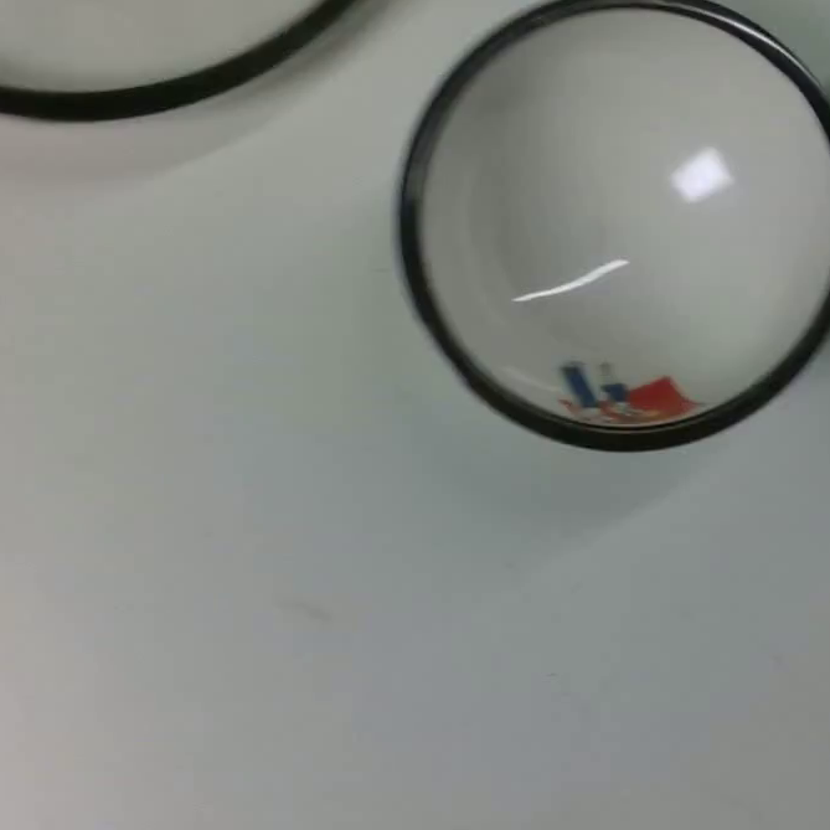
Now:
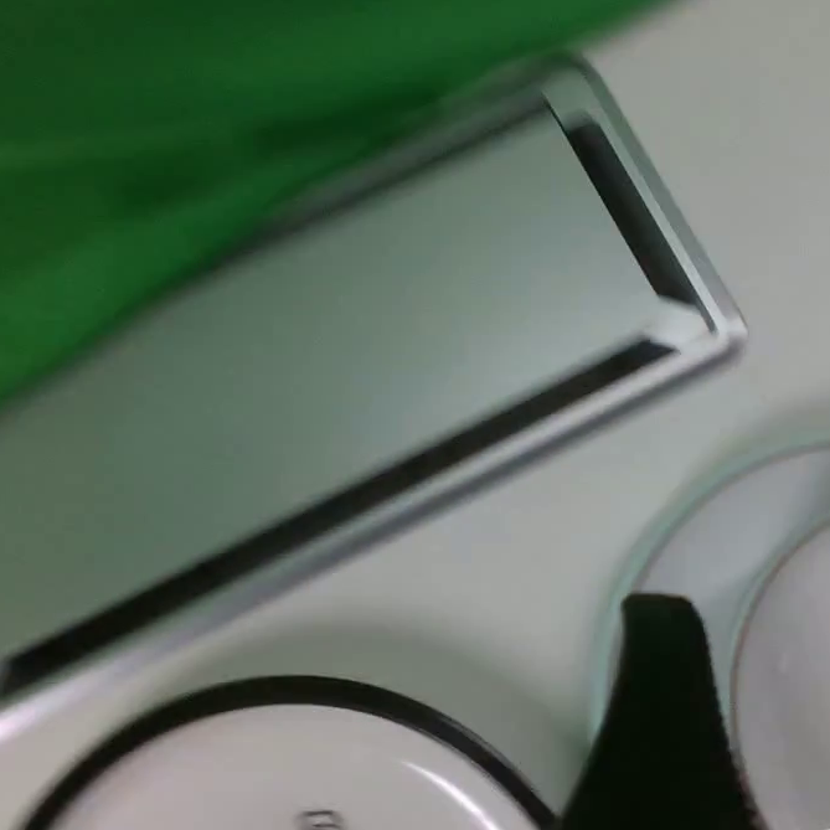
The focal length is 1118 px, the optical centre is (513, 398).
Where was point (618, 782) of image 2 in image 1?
on the gripper
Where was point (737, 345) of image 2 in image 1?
out of view
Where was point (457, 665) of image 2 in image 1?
out of view
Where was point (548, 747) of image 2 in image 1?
out of view
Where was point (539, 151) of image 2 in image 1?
out of view
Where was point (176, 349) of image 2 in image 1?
out of view
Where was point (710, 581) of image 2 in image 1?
out of view
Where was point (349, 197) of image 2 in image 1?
out of view
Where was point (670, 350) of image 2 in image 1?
out of view
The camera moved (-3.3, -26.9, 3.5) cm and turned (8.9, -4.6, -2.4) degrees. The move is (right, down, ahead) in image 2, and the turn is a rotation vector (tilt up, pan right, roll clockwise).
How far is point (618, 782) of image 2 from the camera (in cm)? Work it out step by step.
In image 1: it moves with the camera, so can't triangulate
Estimated depth ~ 8.6 cm
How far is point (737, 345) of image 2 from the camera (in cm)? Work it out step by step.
In image 1: out of view, so can't triangulate
Estimated depth ~ 37.0 cm
